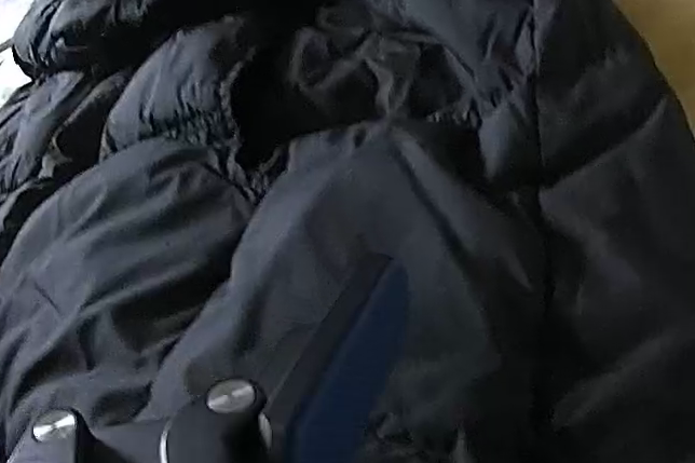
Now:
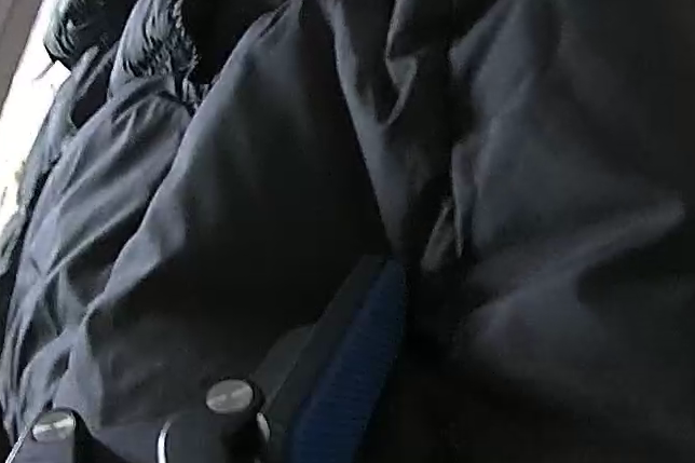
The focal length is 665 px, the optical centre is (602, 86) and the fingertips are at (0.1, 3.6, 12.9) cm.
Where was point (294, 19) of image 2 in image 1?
[381, 149]
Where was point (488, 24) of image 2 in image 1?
[577, 182]
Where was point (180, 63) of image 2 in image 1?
[218, 138]
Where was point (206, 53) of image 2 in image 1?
[250, 138]
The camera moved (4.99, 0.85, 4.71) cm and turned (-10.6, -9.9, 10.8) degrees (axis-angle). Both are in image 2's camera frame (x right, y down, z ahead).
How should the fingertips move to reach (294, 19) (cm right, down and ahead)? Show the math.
In image 1: (381, 149)
Lens distortion: too large to triangulate
Estimated depth ≈ 16.4 cm
Right of the camera ≈ -8.3 cm
Down from the camera ≈ -1.8 cm
Offset = (right, down, depth) - fingertips = (-8.3, -1.8, 16.4) - (0.1, 3.6, 12.9) = (-8.4, -5.4, 3.5) cm
Would the fingertips close on that exact spot? no
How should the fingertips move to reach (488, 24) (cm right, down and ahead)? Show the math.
In image 1: (577, 182)
Lens distortion: small
With the camera's turn undone = (577, 182) rotated by (10.6, 9.9, -10.8) degrees = (699, 51)
Parallax in x = 699 - 488 = 211 px
Pixels from centre = 699 - 602 = 97 px
Depth = (focal length * move right - pixels from centre * move ahead) / parallax = (665 * 4.99 - 97 * 4.71) / 211 = (3318.35 - 456.87) / 211 = 2861.48 / 211 = 13.6 cm
Right of the camera = (x - centre x) * depth / focal length = (488 - 602) * 13.6 / 665 = -2.3 cm
Down from the camera = (y - centre y) * depth / focal length = (24 - 86) * 13.6 / 665 = -1.3 cm
Offset = (right, down, depth) - fingertips = (-2.3, -1.3, 13.6) - (0.1, 3.6, 12.9) = (-2.4, -4.9, 0.7) cm
Would the fingertips close on that exact spot? no
